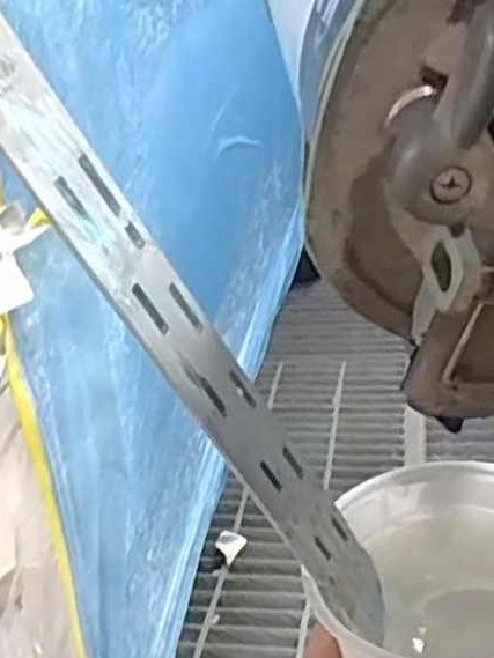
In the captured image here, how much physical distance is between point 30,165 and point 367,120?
0.255ft

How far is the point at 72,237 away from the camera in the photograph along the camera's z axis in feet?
0.718

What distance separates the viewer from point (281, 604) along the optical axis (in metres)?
1.211

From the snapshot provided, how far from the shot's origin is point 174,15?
0.938 meters

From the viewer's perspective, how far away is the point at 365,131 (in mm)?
214

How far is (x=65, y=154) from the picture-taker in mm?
228

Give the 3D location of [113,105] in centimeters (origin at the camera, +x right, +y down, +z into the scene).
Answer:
(-10.4, -16.7, 72.8)

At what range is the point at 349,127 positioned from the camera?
21.3 cm

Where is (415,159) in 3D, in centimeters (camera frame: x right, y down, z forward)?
(3.5, -3.4, 19.3)

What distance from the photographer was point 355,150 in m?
0.217

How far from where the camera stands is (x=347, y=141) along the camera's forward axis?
215mm

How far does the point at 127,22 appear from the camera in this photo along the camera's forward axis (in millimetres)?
783

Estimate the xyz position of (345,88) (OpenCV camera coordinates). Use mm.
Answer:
(21, -51, 207)
